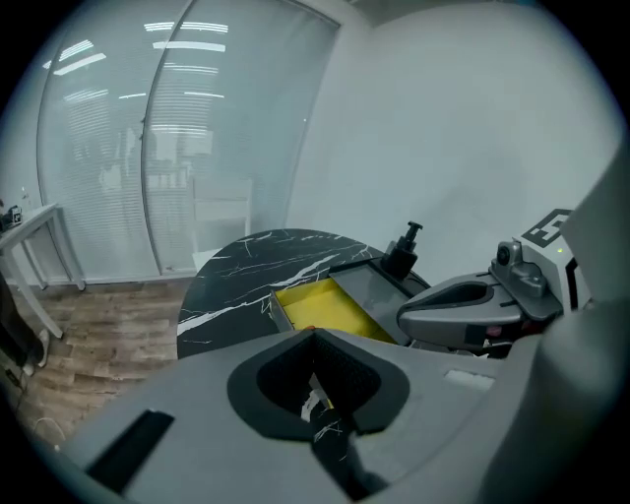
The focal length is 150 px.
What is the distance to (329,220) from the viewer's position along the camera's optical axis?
1142mm

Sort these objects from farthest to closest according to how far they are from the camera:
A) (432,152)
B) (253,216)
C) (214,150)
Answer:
(253,216)
(214,150)
(432,152)

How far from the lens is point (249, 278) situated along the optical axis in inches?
12.67

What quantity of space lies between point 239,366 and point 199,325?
0.23 metres

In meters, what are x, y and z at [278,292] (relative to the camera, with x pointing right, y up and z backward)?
(-0.064, -0.071, -0.249)

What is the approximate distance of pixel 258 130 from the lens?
31.34 inches

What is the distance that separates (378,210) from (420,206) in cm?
24.3

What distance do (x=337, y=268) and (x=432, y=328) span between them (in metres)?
0.23

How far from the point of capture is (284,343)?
0.260 ft

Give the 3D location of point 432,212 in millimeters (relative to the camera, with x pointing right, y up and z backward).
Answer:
(564, 192, -588)

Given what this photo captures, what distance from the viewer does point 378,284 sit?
0.32 metres

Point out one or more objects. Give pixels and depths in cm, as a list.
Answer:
- yellow box (321, 305): 30.0 cm

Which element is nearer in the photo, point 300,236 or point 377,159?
point 300,236

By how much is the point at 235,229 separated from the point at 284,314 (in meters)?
0.85

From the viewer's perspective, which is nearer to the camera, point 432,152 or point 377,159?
point 432,152

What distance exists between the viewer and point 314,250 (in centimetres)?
51.7

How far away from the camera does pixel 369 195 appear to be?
853mm

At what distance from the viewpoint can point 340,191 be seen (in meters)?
1.03
